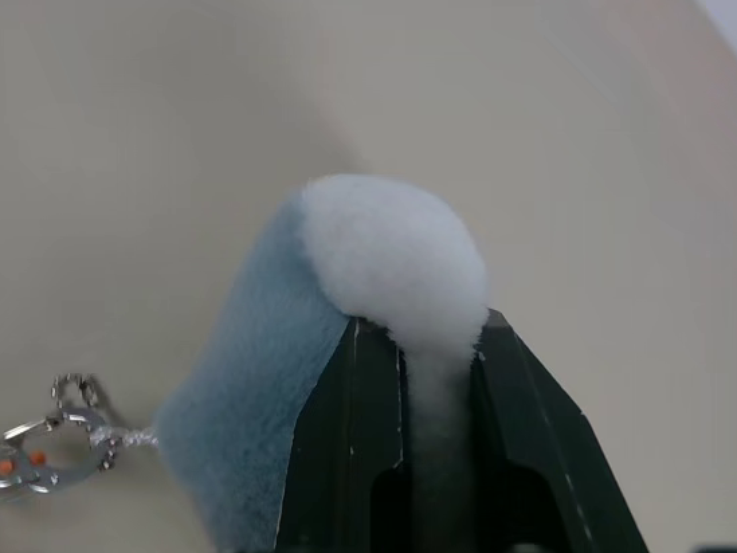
(1) closest to cam between the spot at column 294, row 224 and the spot at column 455, row 479?
Solution: the spot at column 455, row 479
(2) Could you work out the distance between the spot at column 406, row 285 and the spot at column 294, row 224 in millimeters? A rough figure will do.
Solution: roughly 28 mm
(3) What's the z-distance of the spot at column 530, row 357 from the camera in millimeters? A rough figure will do.
Solution: roughly 77 mm
